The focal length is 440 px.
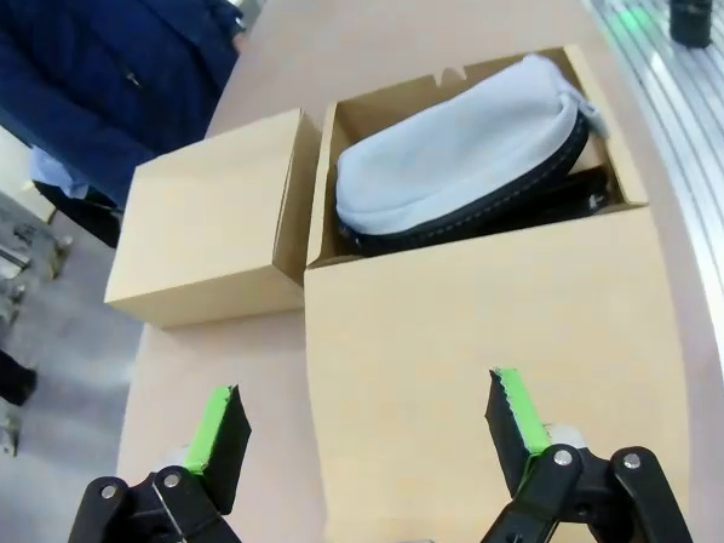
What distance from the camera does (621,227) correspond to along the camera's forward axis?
234 mm

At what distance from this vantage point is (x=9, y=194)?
2.150 meters

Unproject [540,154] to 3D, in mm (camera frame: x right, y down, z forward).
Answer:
(116, -76, 262)

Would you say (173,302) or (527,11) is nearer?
(173,302)

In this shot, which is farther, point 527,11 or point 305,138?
point 527,11

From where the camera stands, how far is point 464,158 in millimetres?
296

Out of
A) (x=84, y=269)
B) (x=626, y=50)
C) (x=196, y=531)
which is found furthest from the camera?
(x=84, y=269)

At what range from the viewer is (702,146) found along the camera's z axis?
1.443ft

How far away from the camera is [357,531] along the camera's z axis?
255 millimetres

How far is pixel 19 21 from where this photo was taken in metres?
0.437

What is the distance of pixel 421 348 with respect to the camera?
0.270 metres

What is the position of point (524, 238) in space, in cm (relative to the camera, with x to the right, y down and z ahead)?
(10.1, -2.1, 26.0)

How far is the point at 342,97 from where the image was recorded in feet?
1.775

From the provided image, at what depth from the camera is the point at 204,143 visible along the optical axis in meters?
0.451

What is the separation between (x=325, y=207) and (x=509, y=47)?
0.325 meters

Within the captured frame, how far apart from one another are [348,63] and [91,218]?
5.600 feet

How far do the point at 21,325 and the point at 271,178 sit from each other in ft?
9.229

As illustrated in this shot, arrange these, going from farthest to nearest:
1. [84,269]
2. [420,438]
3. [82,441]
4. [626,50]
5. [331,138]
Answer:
[84,269] > [82,441] > [626,50] > [331,138] > [420,438]

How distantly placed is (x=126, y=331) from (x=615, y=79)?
1.861 m

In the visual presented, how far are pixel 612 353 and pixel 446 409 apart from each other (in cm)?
10.4

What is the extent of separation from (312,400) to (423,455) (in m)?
0.085

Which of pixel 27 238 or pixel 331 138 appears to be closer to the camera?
pixel 331 138

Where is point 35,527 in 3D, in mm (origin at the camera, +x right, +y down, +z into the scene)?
(-1583, 1248, 1435)
